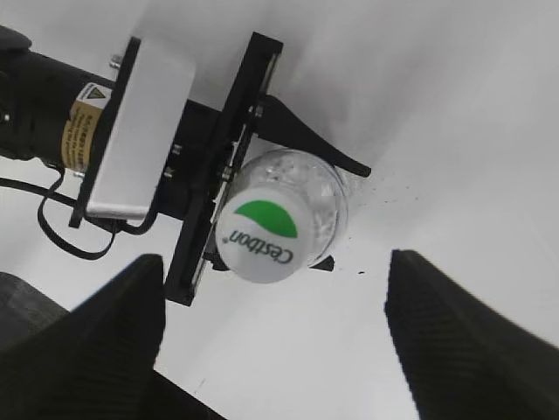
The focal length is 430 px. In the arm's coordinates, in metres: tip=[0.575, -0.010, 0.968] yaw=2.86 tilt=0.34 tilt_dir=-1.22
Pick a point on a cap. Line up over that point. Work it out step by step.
Cap: pixel (258, 237)
Where the gripper would land: (286, 267)
Gap right in the picture: about -0.009 m
Gap up in the picture: about 0.010 m
Picture right, in the arm's axes = (cos(yaw), sin(yaw)) = (cos(2.86), sin(2.86)) = (-0.961, 0.278)
Picture up, in the arm's axes = (-sin(yaw), cos(yaw)) = (-0.278, -0.961)
Move = gap right * picture right + gap up * picture up = -0.009 * (-0.961, 0.278) + 0.010 * (-0.278, -0.961) = (0.006, -0.012) m
New position = tip + move = (0.575, -0.010) + (0.006, -0.012) = (0.581, -0.022) m
Distance to move = sqrt(0.006^2 + (-0.012)^2) = 0.013 m
Lined up before moving (within 0.02 m)? 0.013 < 0.02, so yes
